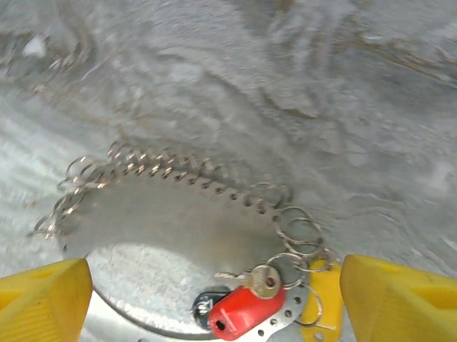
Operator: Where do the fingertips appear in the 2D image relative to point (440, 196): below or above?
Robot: below
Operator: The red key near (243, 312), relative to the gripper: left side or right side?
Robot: right
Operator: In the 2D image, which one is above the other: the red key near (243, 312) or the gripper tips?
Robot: the gripper tips
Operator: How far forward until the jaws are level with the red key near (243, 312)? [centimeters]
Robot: roughly 4.4 centimeters
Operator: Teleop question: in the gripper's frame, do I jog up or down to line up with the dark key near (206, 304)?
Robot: down
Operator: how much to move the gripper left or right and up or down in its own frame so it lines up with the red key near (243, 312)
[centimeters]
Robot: right: 1.6 centimeters, down: 7.7 centimeters
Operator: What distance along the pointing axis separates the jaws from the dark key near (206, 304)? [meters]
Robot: roughly 0.058 meters
